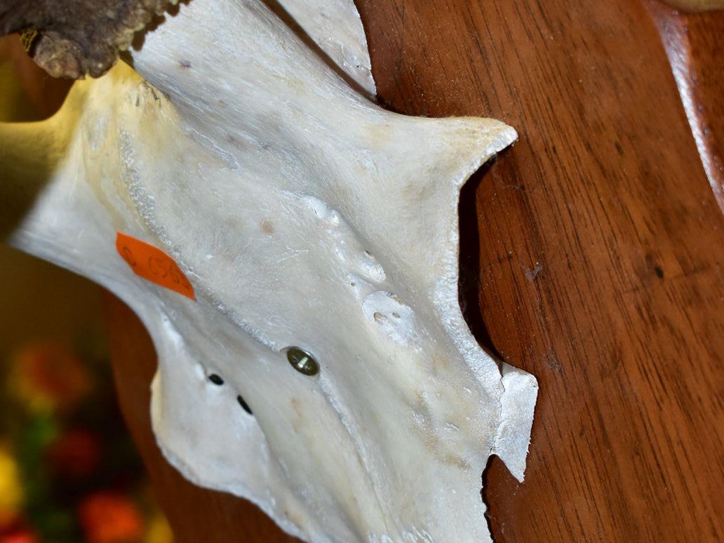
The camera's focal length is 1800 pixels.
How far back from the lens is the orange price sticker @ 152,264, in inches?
18 in.

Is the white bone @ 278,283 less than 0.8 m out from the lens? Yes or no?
Yes.

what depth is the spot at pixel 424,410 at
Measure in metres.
0.41 m.

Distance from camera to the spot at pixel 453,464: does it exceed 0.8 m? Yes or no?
No.

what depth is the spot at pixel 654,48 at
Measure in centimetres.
35 cm.

